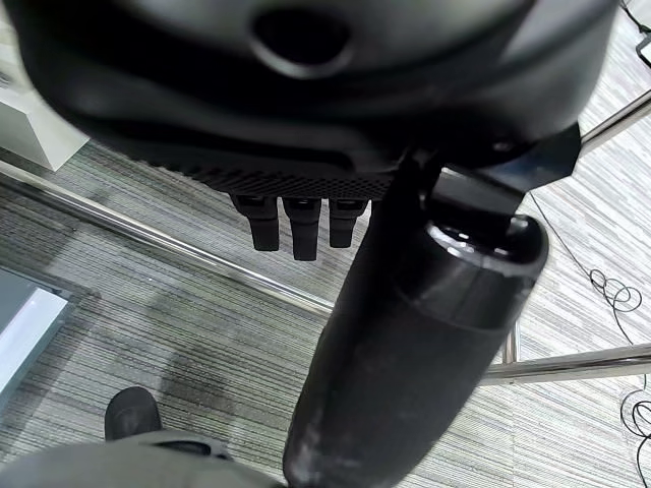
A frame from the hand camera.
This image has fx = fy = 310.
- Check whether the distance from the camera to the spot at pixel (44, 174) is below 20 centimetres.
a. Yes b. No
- b. No
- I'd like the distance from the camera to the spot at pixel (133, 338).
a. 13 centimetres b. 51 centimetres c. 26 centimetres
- b. 51 centimetres
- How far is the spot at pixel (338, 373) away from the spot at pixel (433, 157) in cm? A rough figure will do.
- 5 centimetres
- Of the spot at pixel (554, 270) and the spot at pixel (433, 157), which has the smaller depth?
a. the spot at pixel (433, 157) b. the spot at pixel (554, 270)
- a. the spot at pixel (433, 157)
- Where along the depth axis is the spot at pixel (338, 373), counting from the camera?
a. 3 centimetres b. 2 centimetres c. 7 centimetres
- c. 7 centimetres
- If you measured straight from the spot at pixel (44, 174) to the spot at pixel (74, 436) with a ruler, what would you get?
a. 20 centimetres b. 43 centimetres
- b. 43 centimetres
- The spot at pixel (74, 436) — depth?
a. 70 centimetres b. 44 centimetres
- b. 44 centimetres
